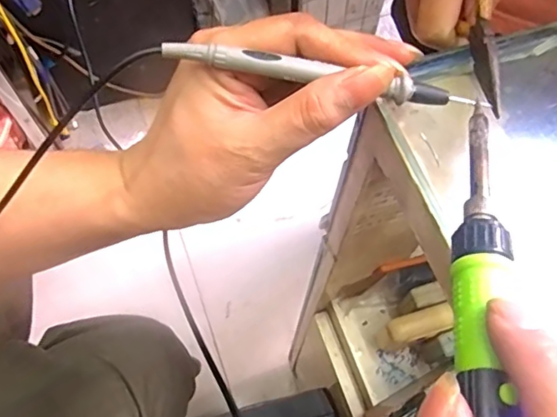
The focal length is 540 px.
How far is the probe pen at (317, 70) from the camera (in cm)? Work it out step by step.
Edge pixels: (160, 49), (476, 103)
True size across the line of sight: about 14.2 cm
Size in pixels = sqrt((476 - 160)^2 + (103 - 49)^2) = 321 px
Depth = focal length * true size / size in pixels = 540 * 14.2 / 321 = 23.9 cm
